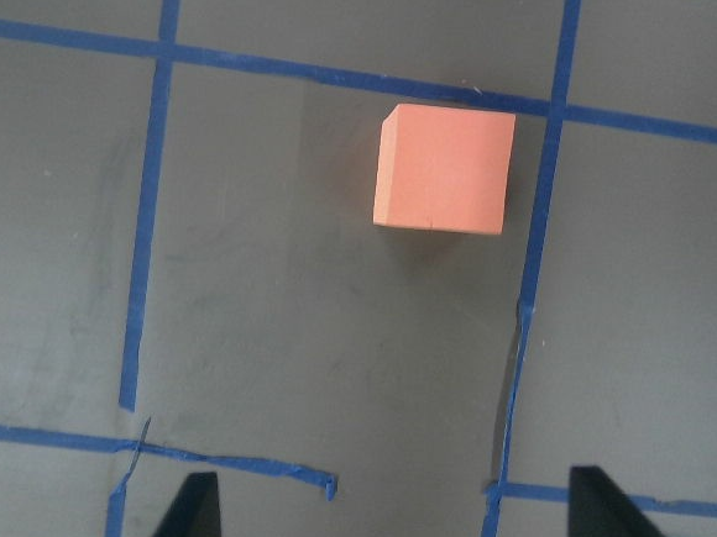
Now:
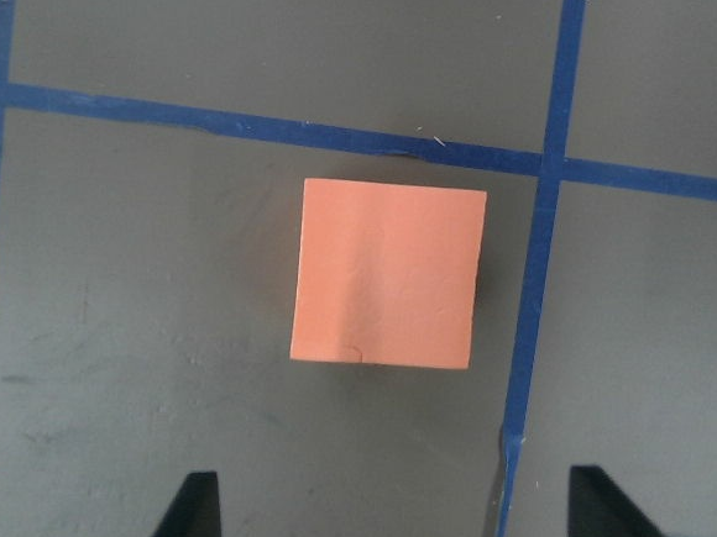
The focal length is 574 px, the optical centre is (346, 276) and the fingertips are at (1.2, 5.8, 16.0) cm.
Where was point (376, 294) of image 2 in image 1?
[442, 182]
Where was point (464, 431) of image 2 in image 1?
[491, 302]
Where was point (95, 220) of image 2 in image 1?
[234, 144]
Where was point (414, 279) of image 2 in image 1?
[467, 172]
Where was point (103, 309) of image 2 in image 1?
[237, 208]
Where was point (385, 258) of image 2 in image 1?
[448, 158]
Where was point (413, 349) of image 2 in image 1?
[465, 220]
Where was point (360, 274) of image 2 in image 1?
[431, 168]
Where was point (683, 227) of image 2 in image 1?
[650, 157]
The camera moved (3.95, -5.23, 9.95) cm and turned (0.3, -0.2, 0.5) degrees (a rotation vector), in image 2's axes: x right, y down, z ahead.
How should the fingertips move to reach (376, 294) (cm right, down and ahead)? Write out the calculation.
Same point in image 1: (442, 182)
Lens distortion: small
Without the rotation = (442, 182) rotated by (-0.3, 0.2, -0.5) degrees = (443, 184)
Parallax in y = 184 - 294 = -110 px
Pixels from centre = 184 - 276 = -92 px
Depth = (focal length * move down - pixels from centre * move ahead) / parallax = (574 * (-5.23) - (-92) * 9.95) / (-110) = (-3002.02 - (-915.4)) / (-110) = -2086.62 / (-110) = 19.0 cm
Right of the camera = (x - centre x) * depth / focal length = (376 - 346) * 19.0 / 574 = 1.0 cm
Down from the camera = (y - centre y) * depth / focal length = (294 - 276) * 19.0 / 574 = 0.6 cm
Offset = (right, down, depth) - fingertips = (1.0, 0.6, 19.0) - (1.2, 5.8, 16.0) = (-0.2, -5.2, 3.0) cm
Is that point where the fingertips would close? no
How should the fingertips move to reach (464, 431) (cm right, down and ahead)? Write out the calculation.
Same point in image 1: (491, 302)
Lens distortion: small
Without the rotation = (491, 302) rotated by (-0.3, 0.2, -0.5) degrees = (493, 304)
Parallax in y = 304 - 431 = -127 px
Pixels from centre = 304 - 276 = 28 px
Depth = (focal length * move down - pixels from centre * move ahead) / parallax = (574 * (-5.23) - 28 * 9.95) / (-127) = (-3002.02 - 278.6) / (-127) = -3280.62 / (-127) = 25.8 cm
Right of the camera = (x - centre x) * depth / focal length = (464 - 346) * 25.8 / 574 = 5.3 cm
Down from the camera = (y - centre y) * depth / focal length = (431 - 276) * 25.8 / 574 = 7.0 cm
Offset = (right, down, depth) - fingertips = (5.3, 7.0, 25.8) - (1.2, 5.8, 16.0) = (4.1, 1.2, 9.8) cm
Is that point where the fingertips would close? no
